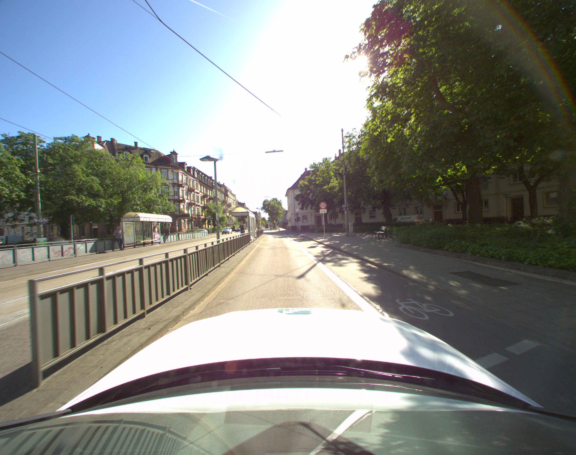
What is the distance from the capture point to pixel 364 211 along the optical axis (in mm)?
45623

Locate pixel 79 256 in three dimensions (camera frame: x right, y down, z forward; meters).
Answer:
(-12.59, 1.78, 12.74)

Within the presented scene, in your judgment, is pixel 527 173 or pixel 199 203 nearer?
pixel 527 173

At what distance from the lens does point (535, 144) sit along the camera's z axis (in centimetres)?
542

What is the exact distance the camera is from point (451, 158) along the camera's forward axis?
20.6ft

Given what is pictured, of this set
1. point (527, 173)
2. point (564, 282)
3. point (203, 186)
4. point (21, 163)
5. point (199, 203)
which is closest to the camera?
point (564, 282)

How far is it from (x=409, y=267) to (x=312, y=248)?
721 centimetres

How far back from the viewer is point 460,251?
738 centimetres

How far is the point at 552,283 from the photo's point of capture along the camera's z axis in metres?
4.46

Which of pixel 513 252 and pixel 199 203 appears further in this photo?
pixel 199 203

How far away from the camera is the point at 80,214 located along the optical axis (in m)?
24.7

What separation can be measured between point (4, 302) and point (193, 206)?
5802cm

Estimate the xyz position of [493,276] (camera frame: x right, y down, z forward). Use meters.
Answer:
(4.98, 1.22, 5.33)

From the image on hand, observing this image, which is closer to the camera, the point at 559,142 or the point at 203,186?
the point at 559,142

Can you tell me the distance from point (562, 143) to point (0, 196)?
2974cm

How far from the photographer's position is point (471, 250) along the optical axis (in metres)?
6.98

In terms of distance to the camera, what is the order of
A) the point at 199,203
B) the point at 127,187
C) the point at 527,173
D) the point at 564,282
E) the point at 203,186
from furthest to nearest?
the point at 203,186
the point at 199,203
the point at 127,187
the point at 527,173
the point at 564,282

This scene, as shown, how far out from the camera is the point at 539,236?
6927 millimetres

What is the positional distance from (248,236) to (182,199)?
4101cm

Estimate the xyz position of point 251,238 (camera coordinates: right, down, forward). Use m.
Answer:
(-3.28, 0.96, 17.43)

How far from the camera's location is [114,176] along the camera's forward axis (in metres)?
27.6

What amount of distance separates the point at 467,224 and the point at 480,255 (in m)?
8.05

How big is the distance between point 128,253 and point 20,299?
1034 centimetres
